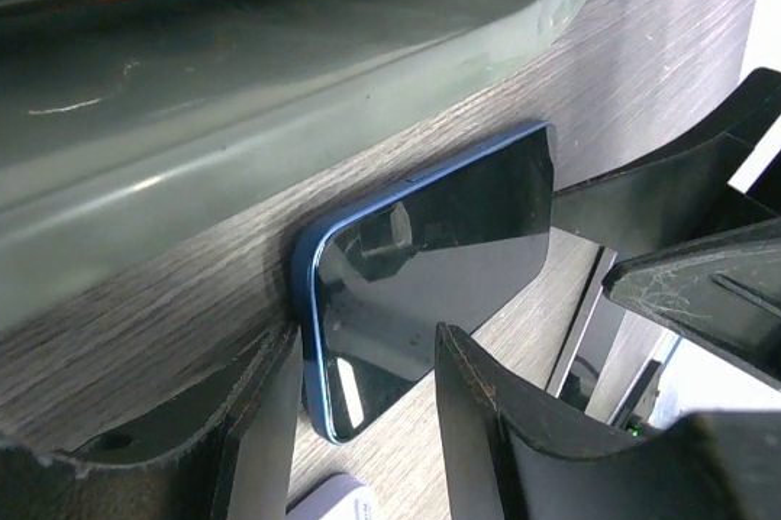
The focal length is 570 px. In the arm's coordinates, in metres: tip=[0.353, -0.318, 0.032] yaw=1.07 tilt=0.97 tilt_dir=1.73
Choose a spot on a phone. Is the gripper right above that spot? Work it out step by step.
Phone: at (442, 245)
Going straight down, the gripper lands at: (338, 323)
Offset right in the image ≈ 0.049 m
Offset up in the image ≈ 0.011 m
Image right, in the arm's axes = (cos(yaw), sin(yaw)) = (cos(1.07), sin(1.07)) = (0.480, 0.877)
Image up, in the arm's axes = (-sin(yaw), cos(yaw)) = (-0.877, 0.480)
Move = offset right * image right + offset up * image up = 0.049 * (0.480, 0.877) + 0.011 * (-0.877, 0.480) = (0.014, 0.048) m
New position = tip + move = (0.353, -0.318) + (0.014, 0.048) = (0.367, -0.270) m
Distance to move = sqrt(0.014^2 + 0.048^2) = 0.050 m
Lined up (within 0.02 m)? 0.050 >= 0.02, so no
